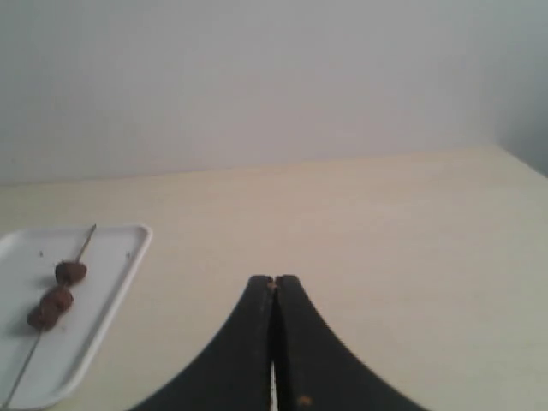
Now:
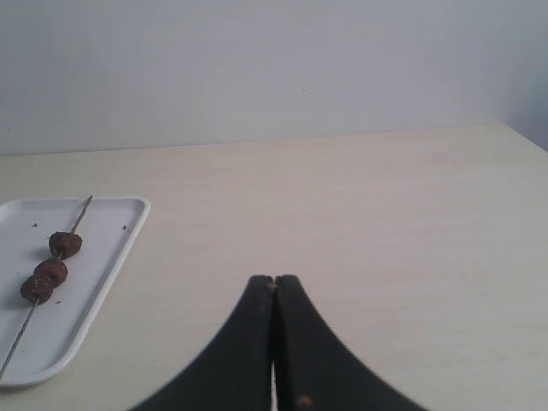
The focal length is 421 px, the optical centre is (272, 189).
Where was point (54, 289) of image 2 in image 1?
[59, 317]
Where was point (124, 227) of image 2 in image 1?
[127, 254]
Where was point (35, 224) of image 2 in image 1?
[40, 253]
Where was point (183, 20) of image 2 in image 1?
[183, 55]
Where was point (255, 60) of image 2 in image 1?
[252, 90]
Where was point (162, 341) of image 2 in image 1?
[165, 365]
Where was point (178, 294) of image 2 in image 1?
[180, 319]
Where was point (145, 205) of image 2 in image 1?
[147, 232]
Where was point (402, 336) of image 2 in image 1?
[399, 356]
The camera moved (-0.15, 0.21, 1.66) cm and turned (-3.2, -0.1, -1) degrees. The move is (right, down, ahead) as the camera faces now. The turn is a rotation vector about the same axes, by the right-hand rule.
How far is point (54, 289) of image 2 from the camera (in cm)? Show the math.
Same point in image 1: (59, 317)
Lens distortion: small
With the camera's turn undone = (59, 317) rotated by (3.2, 0.1, 1) degrees = (61, 288)
Disparity in x = 61 - 54 = 7 px, too small to triangulate
Estimated depth ≈ 40.0 cm
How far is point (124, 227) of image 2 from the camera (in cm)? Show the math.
Same point in image 1: (127, 254)
Lens distortion: small
With the camera's turn undone = (127, 254) rotated by (3.2, 0.1, 1) degrees = (128, 228)
Disparity in x = 128 - 124 = 4 px, too small to triangulate
Estimated depth ≈ 48.5 cm
